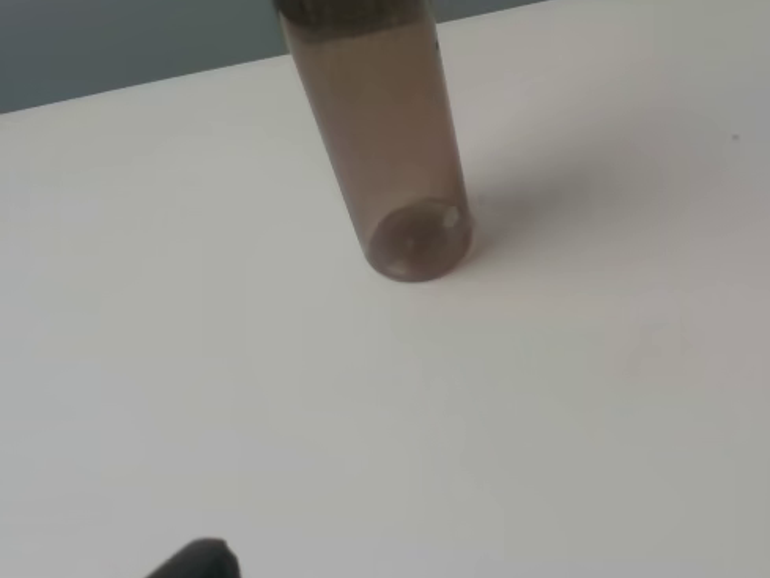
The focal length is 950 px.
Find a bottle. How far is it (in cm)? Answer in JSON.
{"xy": [355, 10], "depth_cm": 37.7}
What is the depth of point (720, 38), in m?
0.61
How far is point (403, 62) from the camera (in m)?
0.40
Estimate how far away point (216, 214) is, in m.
0.54
